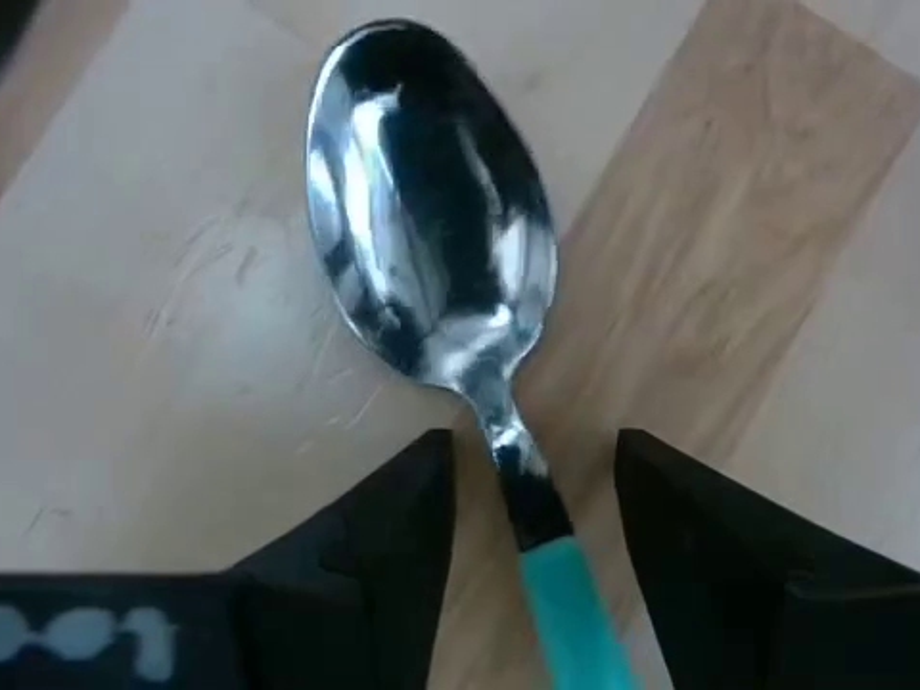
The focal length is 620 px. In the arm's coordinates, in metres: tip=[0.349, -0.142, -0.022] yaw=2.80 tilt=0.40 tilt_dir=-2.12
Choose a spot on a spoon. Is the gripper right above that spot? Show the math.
Spoon: pixel (428, 209)
Where the gripper would land: (538, 458)
Gap right in the picture ~ -0.019 m
Gap up in the picture ~ 0.038 m
Picture right, in the arm's axes = (cos(yaw), sin(yaw)) = (cos(2.80), sin(2.80)) = (-0.942, 0.335)
Picture up, in the arm's axes = (-sin(yaw), cos(yaw)) = (-0.335, -0.942)
Move = gap right * picture right + gap up * picture up = -0.019 * (-0.942, 0.335) + 0.038 * (-0.335, -0.942) = (0.005, -0.042) m
Target = tip + move = (0.349, -0.142) + (0.005, -0.042) = (0.354, -0.184) m
Length of the move = sqrt(0.005**2 + (-0.042)**2) = 0.042 m
Lined up (within 0.02 m)? 0.042 >= 0.02, so no
